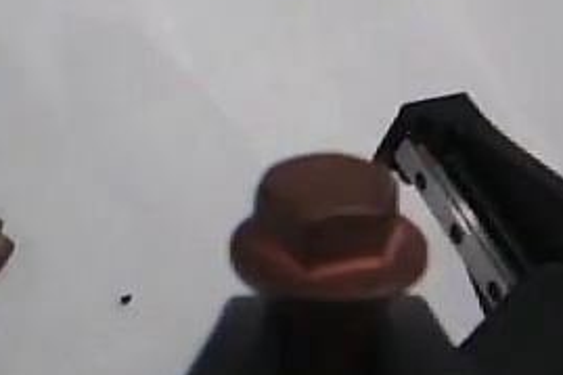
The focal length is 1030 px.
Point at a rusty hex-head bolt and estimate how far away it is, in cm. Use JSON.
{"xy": [325, 237], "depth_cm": 10.3}
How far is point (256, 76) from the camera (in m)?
0.484
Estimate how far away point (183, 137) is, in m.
0.413
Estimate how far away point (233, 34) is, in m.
0.488
